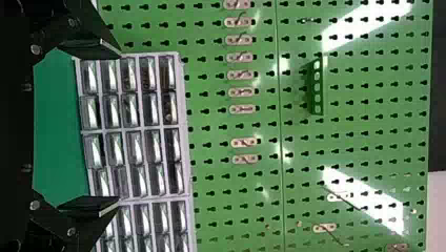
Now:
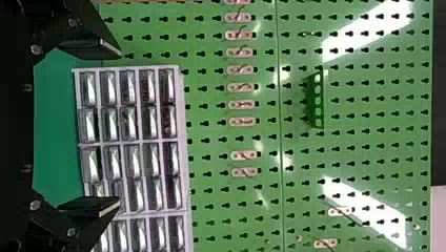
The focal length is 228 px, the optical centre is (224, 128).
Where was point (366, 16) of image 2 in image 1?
[366, 1]
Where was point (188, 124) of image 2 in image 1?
[189, 112]
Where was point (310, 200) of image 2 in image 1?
[310, 186]
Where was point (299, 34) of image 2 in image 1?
[298, 20]
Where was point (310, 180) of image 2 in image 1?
[310, 166]
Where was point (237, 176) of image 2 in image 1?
[237, 163]
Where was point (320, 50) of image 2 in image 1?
[319, 37]
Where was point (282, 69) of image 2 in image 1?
[281, 57]
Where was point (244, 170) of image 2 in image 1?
[244, 157]
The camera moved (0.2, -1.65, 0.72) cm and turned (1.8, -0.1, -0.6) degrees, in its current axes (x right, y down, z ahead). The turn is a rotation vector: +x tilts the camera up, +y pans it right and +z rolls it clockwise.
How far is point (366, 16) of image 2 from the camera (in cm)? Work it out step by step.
In image 1: (366, 1)
Lens distortion: small
Corrected for the turn = (366, 1) rotated by (-1.8, 0.1, 0.6) degrees = (365, 12)
Shift in y = 12 - 16 = -4 px, too small to triangulate
Depth ≈ 74.0 cm
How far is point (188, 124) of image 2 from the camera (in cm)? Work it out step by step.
In image 1: (189, 112)
Lens distortion: small
Corrected for the turn = (189, 112) rotated by (-1.8, 0.1, 0.6) degrees = (190, 119)
Shift in y = 119 - 124 = -5 px, too small to triangulate
Depth ≈ 72.0 cm
